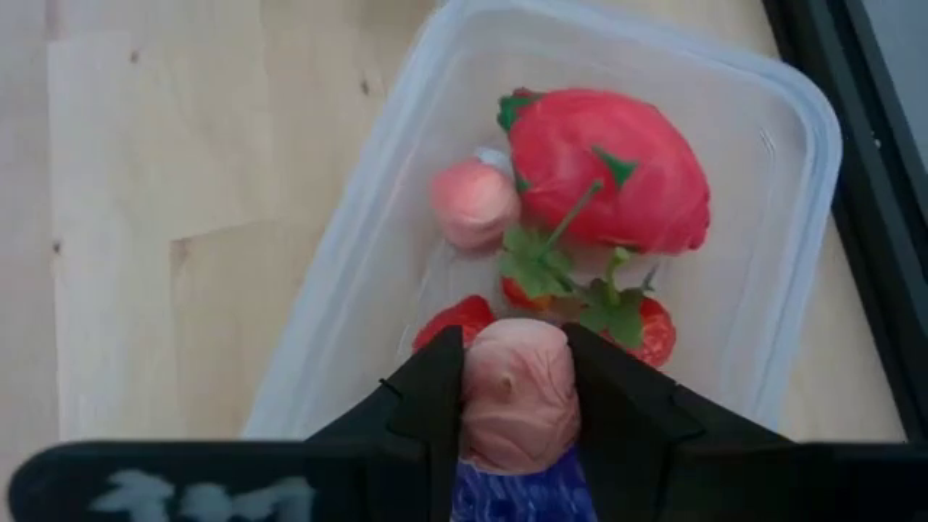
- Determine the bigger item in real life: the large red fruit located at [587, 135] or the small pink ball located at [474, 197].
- the large red fruit
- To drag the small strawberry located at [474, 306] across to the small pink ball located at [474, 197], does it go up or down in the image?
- up
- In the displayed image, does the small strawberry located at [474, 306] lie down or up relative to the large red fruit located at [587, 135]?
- down
